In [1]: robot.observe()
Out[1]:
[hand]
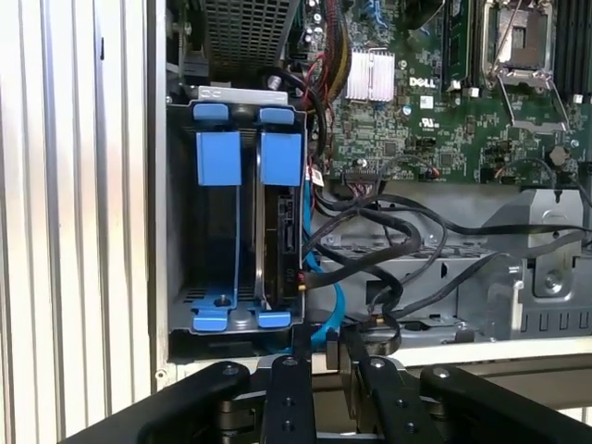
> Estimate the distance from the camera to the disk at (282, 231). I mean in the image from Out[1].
19.3 centimeters
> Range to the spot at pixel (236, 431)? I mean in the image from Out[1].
10.3 centimeters
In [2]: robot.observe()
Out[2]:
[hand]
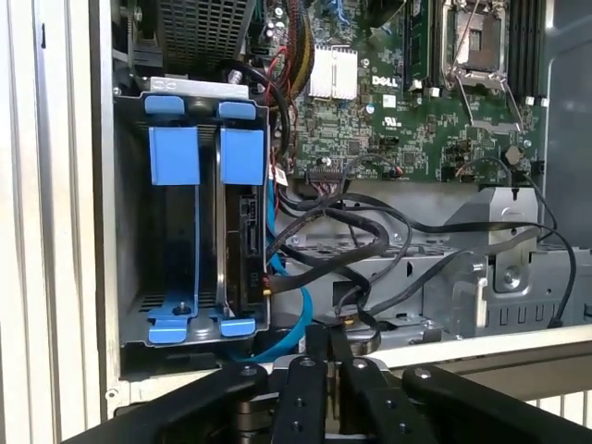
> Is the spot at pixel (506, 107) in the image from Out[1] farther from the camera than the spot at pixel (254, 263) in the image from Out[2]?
yep
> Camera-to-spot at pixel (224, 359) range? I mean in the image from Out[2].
17.4 centimeters
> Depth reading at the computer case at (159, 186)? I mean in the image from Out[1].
16.5 centimeters
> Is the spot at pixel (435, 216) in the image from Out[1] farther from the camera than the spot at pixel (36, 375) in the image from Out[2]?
yep
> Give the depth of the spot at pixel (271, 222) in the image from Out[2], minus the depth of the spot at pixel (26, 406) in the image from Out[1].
-6.6 centimeters
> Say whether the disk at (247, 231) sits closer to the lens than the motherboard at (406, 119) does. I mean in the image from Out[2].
yep
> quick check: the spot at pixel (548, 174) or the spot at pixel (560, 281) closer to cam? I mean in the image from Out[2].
the spot at pixel (560, 281)
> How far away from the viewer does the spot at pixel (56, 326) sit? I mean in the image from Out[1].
31.2 centimeters
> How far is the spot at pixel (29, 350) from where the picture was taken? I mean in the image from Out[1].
30.8 centimeters
